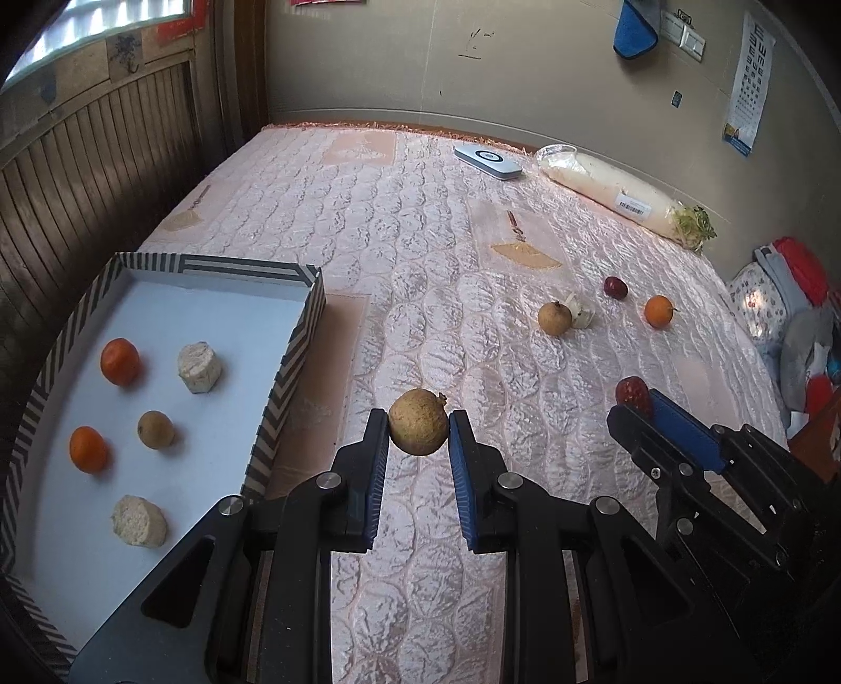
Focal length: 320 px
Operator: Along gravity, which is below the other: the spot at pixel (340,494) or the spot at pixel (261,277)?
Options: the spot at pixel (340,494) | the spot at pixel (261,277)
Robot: the spot at pixel (261,277)
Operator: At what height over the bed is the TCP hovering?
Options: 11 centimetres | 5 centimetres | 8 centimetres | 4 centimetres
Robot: 5 centimetres
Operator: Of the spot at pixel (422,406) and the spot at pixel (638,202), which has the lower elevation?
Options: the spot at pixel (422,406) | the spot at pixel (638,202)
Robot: the spot at pixel (638,202)
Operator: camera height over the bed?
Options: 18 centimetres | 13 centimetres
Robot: 18 centimetres
